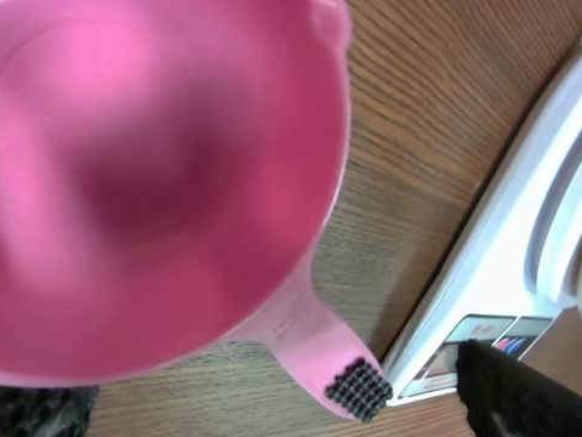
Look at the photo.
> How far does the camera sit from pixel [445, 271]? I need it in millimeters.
~177mm
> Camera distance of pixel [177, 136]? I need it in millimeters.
~90mm
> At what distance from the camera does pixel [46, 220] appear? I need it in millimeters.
~81mm
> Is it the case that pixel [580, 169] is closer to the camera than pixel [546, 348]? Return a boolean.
true
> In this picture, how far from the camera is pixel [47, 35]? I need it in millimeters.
~69mm
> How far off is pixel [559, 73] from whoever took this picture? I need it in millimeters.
~162mm
